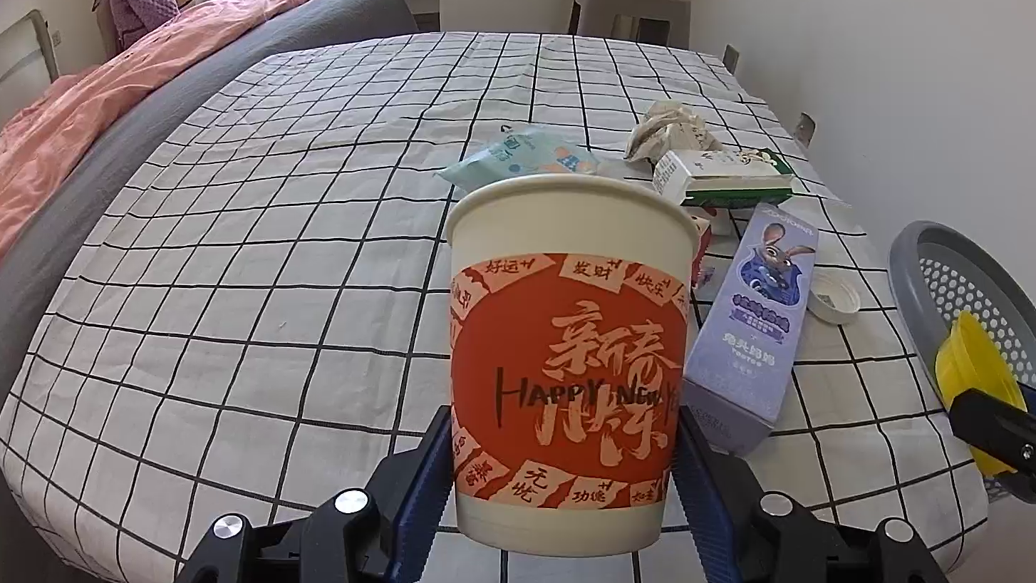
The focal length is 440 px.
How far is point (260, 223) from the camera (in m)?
0.242
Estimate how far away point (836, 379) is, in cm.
19.9
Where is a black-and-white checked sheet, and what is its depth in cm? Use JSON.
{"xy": [241, 337], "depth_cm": 18.5}
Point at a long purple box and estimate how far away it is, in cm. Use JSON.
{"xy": [737, 373], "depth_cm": 16.0}
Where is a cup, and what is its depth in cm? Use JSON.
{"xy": [570, 273], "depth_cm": 8.5}
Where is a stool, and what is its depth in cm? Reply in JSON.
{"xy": [650, 3], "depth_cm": 86.2}
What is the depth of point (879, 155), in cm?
60.0
